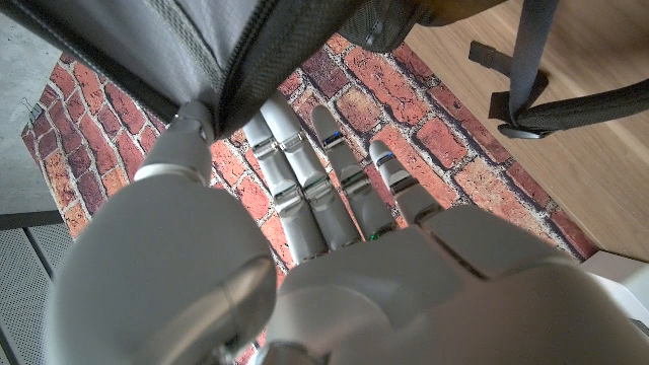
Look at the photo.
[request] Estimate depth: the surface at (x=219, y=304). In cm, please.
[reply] 4.5 cm
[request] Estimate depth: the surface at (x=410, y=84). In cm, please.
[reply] 43.0 cm
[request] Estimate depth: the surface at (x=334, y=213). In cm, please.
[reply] 10.6 cm
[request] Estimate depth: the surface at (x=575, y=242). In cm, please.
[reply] 38.4 cm
